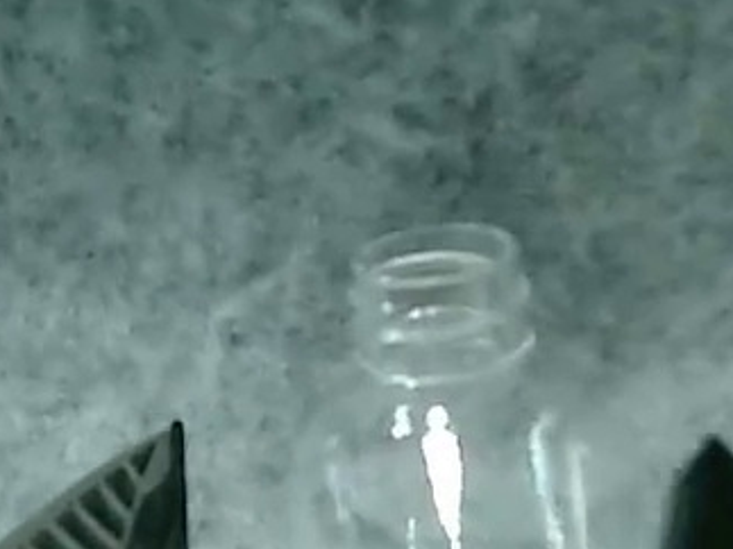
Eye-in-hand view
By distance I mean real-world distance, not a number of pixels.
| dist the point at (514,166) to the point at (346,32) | 3 centimeters |
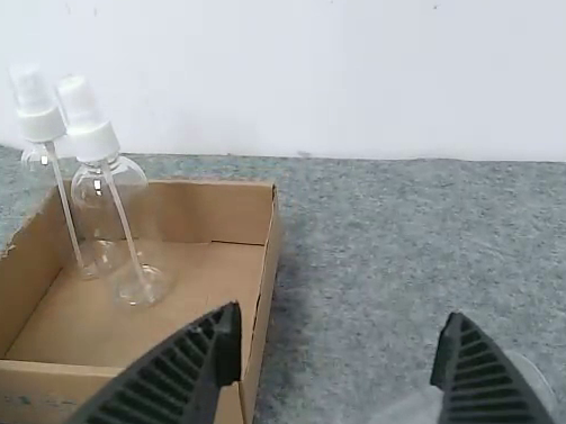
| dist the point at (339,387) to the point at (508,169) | 33 centimeters |
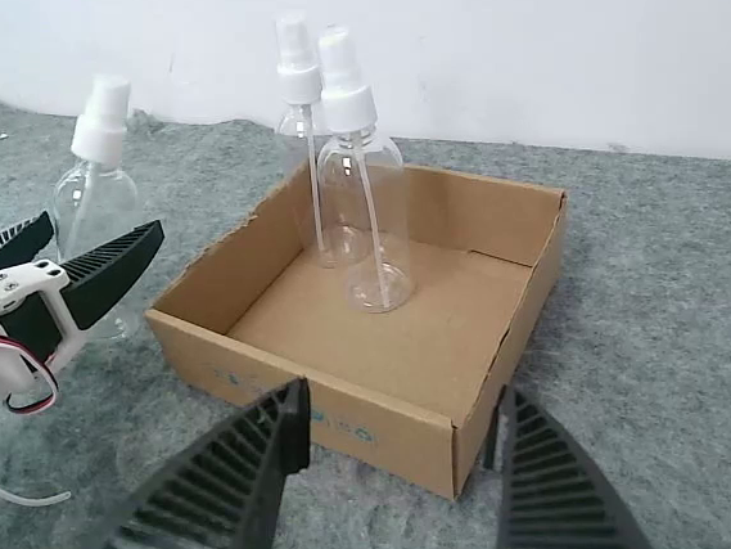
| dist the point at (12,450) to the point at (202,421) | 12 centimeters |
